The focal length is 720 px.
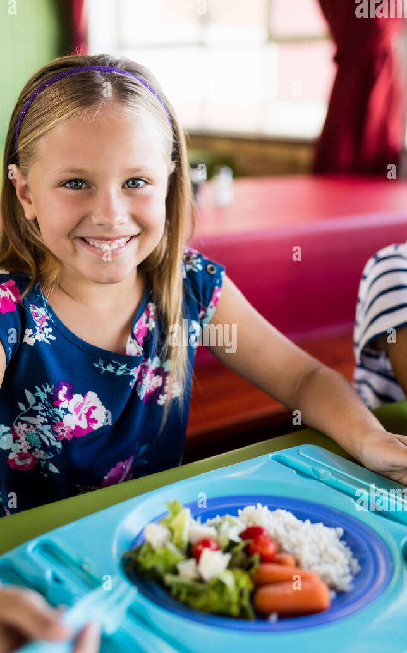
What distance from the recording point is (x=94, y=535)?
70cm

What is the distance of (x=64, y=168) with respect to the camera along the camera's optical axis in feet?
3.05

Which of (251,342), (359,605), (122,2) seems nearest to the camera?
(359,605)

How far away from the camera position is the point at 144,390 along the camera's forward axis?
3.69 ft

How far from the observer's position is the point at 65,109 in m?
0.94

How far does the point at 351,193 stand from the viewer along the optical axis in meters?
3.22

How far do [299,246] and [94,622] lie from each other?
2001 millimetres

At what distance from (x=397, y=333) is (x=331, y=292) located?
1.33 m

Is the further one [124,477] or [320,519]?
[124,477]

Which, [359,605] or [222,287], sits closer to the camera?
[359,605]

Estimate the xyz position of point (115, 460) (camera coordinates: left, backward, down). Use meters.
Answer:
(0.14, -1.10, 0.21)

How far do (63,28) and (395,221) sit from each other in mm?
5215

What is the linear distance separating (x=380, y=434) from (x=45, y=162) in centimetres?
56

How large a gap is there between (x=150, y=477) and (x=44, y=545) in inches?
7.8

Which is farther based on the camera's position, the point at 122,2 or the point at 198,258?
the point at 122,2

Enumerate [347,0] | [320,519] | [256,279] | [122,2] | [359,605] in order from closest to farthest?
[359,605] → [320,519] → [256,279] → [347,0] → [122,2]

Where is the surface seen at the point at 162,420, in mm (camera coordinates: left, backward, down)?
(67, -1173, 154)

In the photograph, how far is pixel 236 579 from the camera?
611 millimetres

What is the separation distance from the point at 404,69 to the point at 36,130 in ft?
11.1

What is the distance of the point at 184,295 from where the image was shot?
47.1 inches

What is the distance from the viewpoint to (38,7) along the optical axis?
260 inches

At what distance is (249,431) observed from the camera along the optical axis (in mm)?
2034

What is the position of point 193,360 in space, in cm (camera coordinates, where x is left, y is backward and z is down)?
(2, -124, 6)
